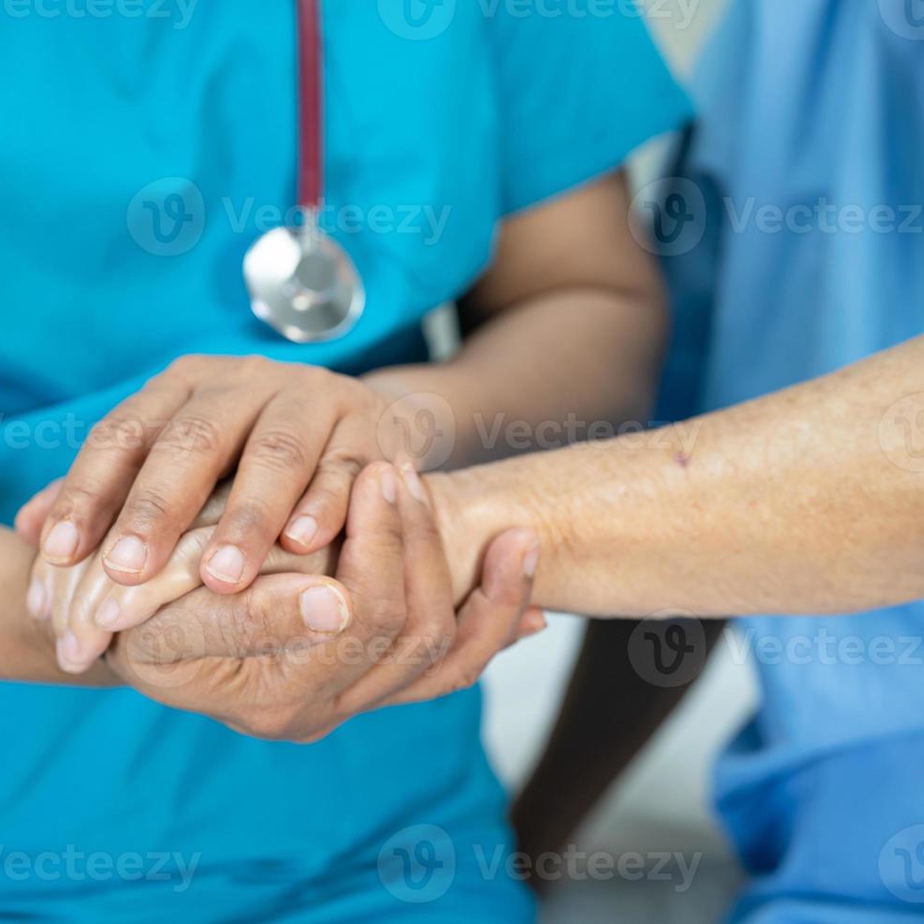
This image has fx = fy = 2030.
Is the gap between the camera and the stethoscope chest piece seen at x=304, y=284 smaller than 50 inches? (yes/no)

Yes

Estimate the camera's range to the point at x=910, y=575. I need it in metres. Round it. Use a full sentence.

The range from the camera to the point at x=910, y=575 is 0.66 metres.

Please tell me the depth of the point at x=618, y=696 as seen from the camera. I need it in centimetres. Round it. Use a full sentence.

The z-distance from the camera to the point at x=618, y=696 is 94 centimetres.

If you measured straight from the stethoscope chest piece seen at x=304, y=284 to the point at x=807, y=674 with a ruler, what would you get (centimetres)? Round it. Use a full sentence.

distance from the stethoscope chest piece seen at x=304, y=284 to the point at x=807, y=674 is roughly 25 centimetres

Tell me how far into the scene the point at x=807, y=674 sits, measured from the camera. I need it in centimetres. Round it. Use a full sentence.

The distance from the camera to the point at x=807, y=674 is 78 centimetres.

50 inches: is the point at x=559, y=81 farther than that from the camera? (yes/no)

No

